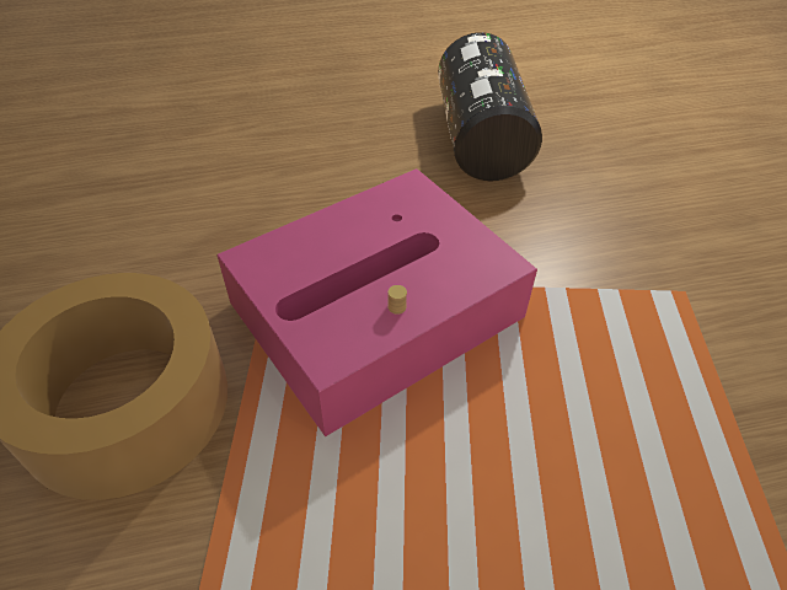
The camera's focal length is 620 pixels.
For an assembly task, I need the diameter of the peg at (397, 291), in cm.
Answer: 1 centimetre
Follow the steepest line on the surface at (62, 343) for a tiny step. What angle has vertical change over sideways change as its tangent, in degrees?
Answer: 90 degrees
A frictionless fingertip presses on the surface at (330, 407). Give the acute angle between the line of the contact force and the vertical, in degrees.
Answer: 90 degrees
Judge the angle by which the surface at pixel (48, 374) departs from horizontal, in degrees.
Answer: 90 degrees
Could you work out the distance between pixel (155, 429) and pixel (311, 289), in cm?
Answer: 11 centimetres
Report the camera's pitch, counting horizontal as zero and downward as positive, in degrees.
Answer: 48 degrees
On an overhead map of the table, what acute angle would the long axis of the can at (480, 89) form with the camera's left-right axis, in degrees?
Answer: 87 degrees
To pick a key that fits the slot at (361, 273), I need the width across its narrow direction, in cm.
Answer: 2 centimetres
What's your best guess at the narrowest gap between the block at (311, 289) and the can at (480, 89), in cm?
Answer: 5 centimetres
